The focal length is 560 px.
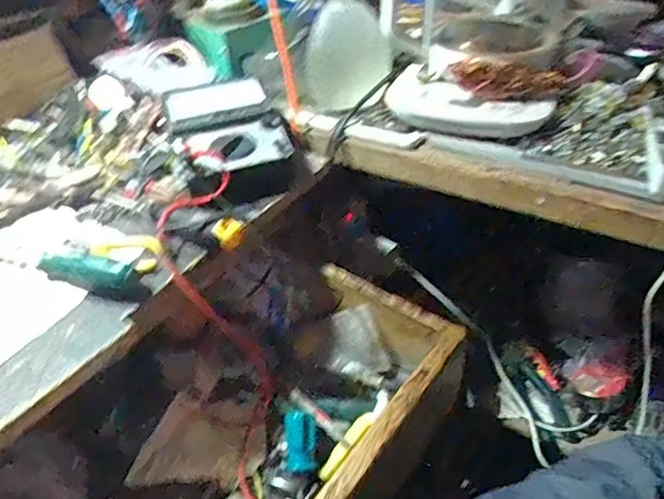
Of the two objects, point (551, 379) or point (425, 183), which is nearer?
point (425, 183)

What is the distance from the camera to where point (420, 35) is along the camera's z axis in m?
0.62

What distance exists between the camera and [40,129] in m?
0.61

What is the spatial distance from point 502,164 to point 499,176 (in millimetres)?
14

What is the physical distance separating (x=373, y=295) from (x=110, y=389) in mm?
263

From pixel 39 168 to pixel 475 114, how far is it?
0.46m

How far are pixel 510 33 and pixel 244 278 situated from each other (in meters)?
0.41

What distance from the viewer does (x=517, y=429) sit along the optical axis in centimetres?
76.7

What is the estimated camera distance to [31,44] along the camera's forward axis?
67.7 cm

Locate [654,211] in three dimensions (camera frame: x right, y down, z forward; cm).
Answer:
(26.9, -3.2, 46.9)

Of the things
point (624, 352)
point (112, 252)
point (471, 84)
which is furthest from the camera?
point (624, 352)

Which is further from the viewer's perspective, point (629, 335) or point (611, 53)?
point (629, 335)

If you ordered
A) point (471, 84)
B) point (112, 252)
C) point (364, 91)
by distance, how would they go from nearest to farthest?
point (112, 252)
point (471, 84)
point (364, 91)

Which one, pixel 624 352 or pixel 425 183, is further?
pixel 624 352

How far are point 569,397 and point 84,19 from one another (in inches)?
31.59

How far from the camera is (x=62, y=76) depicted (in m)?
0.70

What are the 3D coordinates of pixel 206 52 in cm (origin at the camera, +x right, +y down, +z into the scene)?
(-16.7, -26.1, 74.8)

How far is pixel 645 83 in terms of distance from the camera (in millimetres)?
556

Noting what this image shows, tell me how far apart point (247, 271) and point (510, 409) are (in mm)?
420

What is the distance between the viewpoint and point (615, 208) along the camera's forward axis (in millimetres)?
483

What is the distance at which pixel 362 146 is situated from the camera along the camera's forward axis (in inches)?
23.72

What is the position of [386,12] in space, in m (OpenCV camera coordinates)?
(0.056, -0.246, 0.583)

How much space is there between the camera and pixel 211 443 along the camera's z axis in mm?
529
